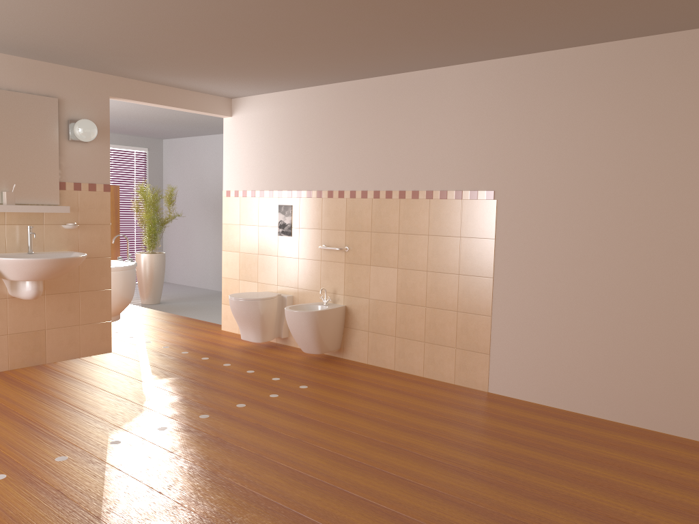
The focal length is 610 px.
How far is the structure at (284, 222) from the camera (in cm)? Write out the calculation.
Edges: (285, 204), (284, 235)
Real size ≈ 27.7 cm
Apparent size = sqrt((285 - 284)^2 + (235 - 204)^2) = 31 px
Distance from the camera = focal length * real size / apparent size = 610 * 27.7 / 31 = 545.1 cm
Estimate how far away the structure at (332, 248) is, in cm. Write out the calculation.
Edges: (318, 247), (348, 249)
Real size ≈ 25.1 cm
Apparent size = sqrt((348 - 318)^2 + (249 - 247)^2) = 30 px
Distance from the camera = focal length * real size / apparent size = 610 * 25.1 / 30 = 510.4 cm
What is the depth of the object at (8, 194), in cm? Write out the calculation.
Edges: (14, 183), (14, 204)
Real size ≈ 14.8 cm
Apparent size = 204 - 183 = 21 px
Distance from the camera = focal length * real size / apparent size = 610 * 14.8 / 21 = 429.9 cm
